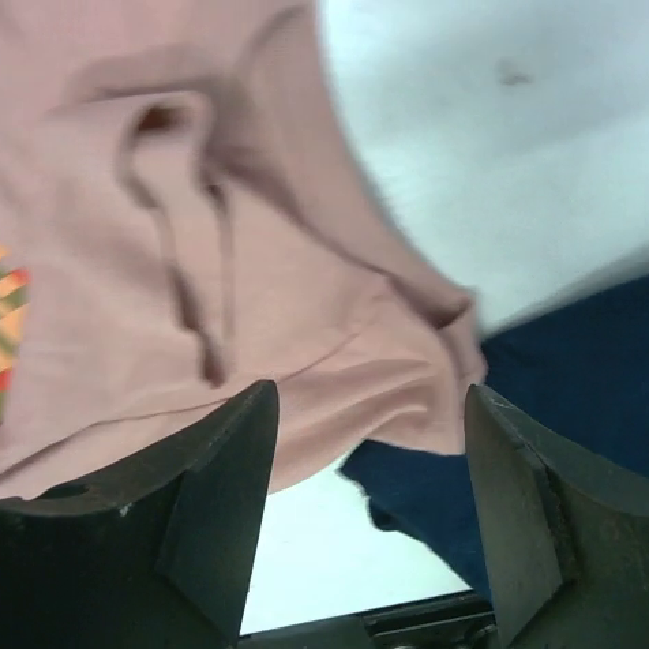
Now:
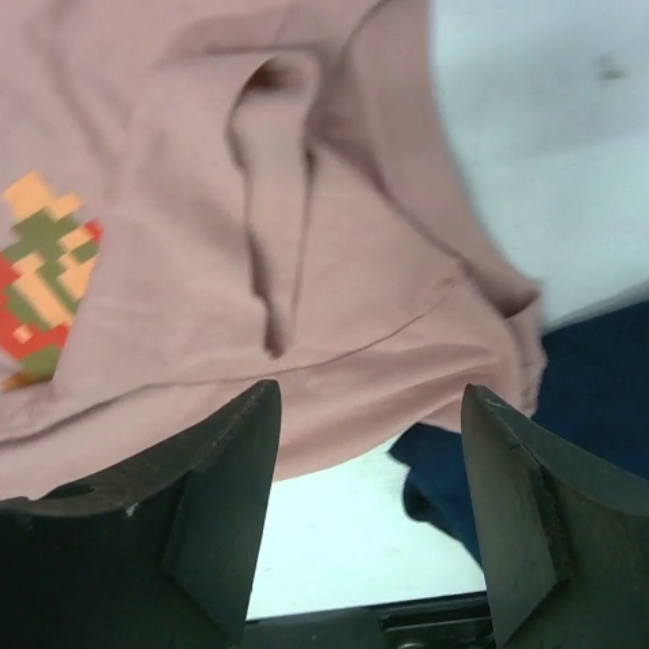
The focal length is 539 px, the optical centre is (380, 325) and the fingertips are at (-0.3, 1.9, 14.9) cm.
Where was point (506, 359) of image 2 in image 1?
[443, 370]
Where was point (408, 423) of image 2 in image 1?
[356, 440]
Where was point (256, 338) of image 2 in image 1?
[194, 370]
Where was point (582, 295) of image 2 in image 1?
[517, 298]
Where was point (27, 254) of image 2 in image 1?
out of view
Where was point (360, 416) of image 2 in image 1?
[310, 436]
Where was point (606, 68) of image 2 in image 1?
[508, 73]
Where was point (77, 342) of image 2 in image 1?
[20, 387]
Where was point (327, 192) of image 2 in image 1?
[242, 223]
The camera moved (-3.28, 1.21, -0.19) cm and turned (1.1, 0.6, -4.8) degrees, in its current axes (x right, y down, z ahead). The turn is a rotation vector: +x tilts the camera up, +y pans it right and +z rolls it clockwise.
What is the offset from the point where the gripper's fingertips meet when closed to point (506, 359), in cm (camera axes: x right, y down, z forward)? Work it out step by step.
Same point in image 1: (443, 370)
Lens distortion: small
Corrected for the turn = (443, 370) rotated by (-1.1, -0.6, 4.8) degrees = (433, 385)
Parallax in x = 433 - 506 = -73 px
Pixels from centre = 433 - 380 = 53 px
Depth = (focal length · move right - pixels from centre · move ahead) / parallax = (539 · (-3.28) - 53 · (-0.19)) / (-73) = (-1767.92 - (-10.07)) / (-73) = -1757.85 / (-73) = 24.1 cm
Right of the camera = (x - centre x) · depth / focal length = (506 - 380) · 24.1 / 539 = 5.6 cm
Down from the camera = (y - centre y) · depth / focal length = (359 - 325) · 24.1 / 539 = 1.5 cm
Offset = (right, down, depth) - fingertips = (5.6, 1.5, 24.1) - (-0.3, 1.9, 14.9) = (5.9, -0.4, 9.2) cm
Between the fingers? no
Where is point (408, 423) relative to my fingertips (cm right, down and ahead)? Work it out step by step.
Same point in image 1: (356, 440)
Lens distortion: small
Corrected for the turn = (356, 440) rotated by (-1.1, -0.6, 4.8) degrees = (340, 448)
Parallax in x = 340 - 408 = -68 px
Pixels from centre = 340 - 380 = -40 px
Depth = (focal length · move right - pixels from centre · move ahead) / parallax = (539 · (-3.28) - (-40) · (-0.19)) / (-68) = (-1767.92 - 7.6) / (-68) = -1775.52 / (-68) = 26.1 cm
Right of the camera = (x - centre x) · depth / focal length = (408 - 380) · 26.1 / 539 = 1.4 cm
Down from the camera = (y - centre y) · depth / focal length = (423 - 325) · 26.1 / 539 = 4.7 cm
Offset = (right, down, depth) - fingertips = (1.4, 4.7, 26.1) - (-0.3, 1.9, 14.9) = (1.7, 2.8, 11.2) cm
Between the fingers? no
